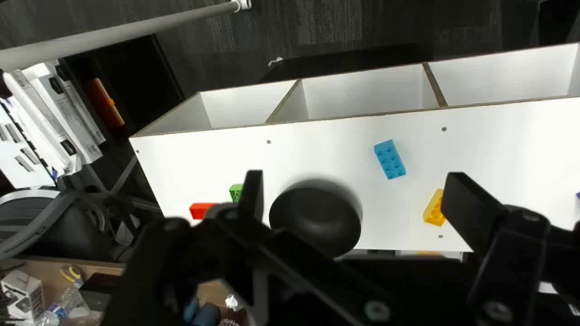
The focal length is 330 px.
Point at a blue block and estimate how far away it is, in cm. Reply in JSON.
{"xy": [385, 150], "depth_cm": 54.2}
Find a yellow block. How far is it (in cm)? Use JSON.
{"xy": [433, 218], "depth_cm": 58.8}
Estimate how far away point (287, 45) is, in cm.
127.8
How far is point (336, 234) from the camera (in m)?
0.656
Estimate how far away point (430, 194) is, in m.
0.596
